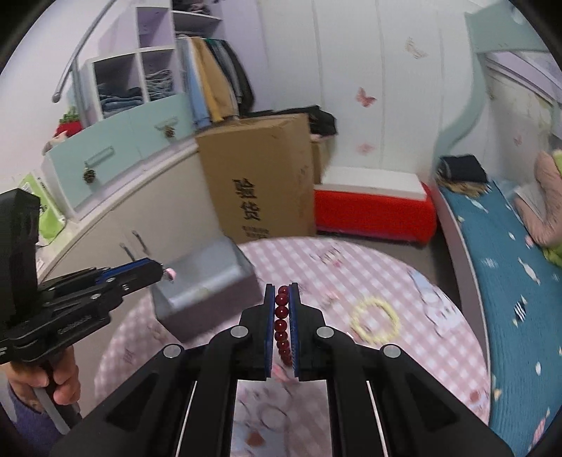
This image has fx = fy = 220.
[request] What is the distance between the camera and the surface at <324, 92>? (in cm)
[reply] 116.2 centimeters
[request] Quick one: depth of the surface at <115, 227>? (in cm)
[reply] 59.6 centimeters
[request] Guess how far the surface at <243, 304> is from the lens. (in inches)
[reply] 11.2 inches
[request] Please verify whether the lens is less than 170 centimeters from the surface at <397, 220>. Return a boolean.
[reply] True
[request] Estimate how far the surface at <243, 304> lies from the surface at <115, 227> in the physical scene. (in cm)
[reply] 62.7 centimeters
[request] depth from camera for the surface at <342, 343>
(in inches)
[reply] 2.7 inches
